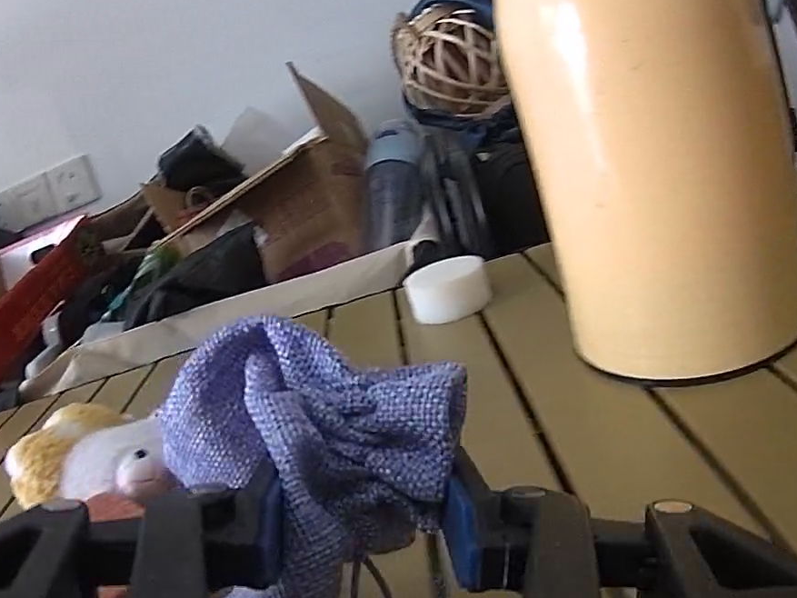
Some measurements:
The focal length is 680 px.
[request] To make 'the white cap at [448, 288] is ___ the camera than the tall yellow thermos jug at [648, 120]' true, which would you put in the blank, closer to or farther from?
[reply] Farther from.
[request] With x increasing to the right across the image, is the x-coordinate of the white cap at [448, 288] greater than that of the tall yellow thermos jug at [648, 120]?
[reply] No.
[request] Towing the white cap at [448, 288] and the tall yellow thermos jug at [648, 120] away from the lens together, is the white cap at [448, 288] the trailing one?
[reply] No.
[request] Suppose the image is cut down the middle and the two halves trade places. Would the tall yellow thermos jug at [648, 120] then sit in the left-hand half?
[reply] Yes.
